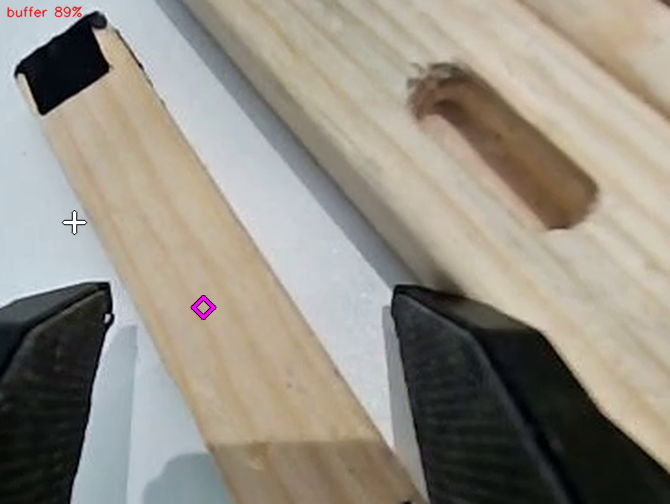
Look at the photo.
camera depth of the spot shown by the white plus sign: 5.0 inches
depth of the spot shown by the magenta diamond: 4.2 inches
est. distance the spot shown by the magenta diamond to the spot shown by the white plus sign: 1.8 inches
